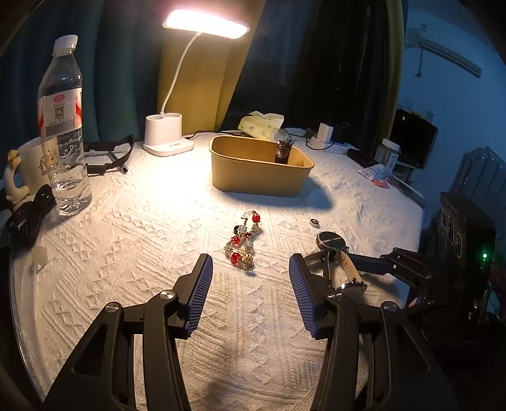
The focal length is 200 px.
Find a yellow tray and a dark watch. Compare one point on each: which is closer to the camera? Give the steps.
Yellow tray: pixel (253, 171), depth ~ 26.7 cm
Dark watch: pixel (282, 152), depth ~ 29.6 cm
Depths: 26.7 < 29.6
Answer: yellow tray
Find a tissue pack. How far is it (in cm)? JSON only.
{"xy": [261, 126], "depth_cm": 49.4}
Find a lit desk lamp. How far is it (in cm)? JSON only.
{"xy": [169, 139], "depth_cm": 39.0}
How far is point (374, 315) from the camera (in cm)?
6.3
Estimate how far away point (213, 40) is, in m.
0.337
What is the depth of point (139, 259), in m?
0.159
